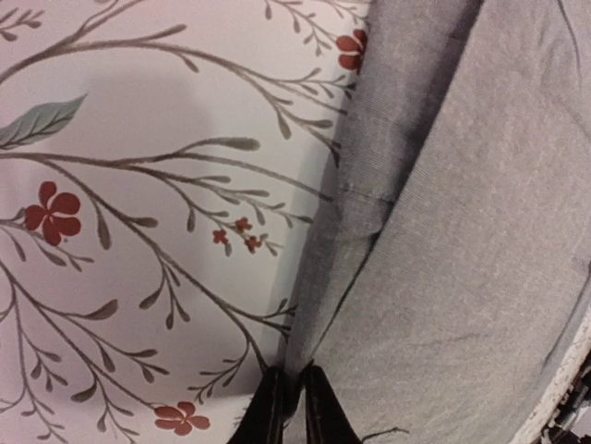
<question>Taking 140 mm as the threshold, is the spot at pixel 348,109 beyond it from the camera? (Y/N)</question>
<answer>N</answer>
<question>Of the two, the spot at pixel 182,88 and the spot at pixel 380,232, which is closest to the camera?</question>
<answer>spot at pixel 182,88</answer>
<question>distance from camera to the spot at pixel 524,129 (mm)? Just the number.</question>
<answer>97</answer>
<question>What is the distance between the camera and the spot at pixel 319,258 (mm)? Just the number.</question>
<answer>85</answer>
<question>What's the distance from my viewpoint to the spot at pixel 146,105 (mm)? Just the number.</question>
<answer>64</answer>
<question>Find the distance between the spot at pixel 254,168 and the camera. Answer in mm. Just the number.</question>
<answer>76</answer>
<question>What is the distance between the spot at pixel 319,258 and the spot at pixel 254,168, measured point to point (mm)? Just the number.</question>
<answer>30</answer>
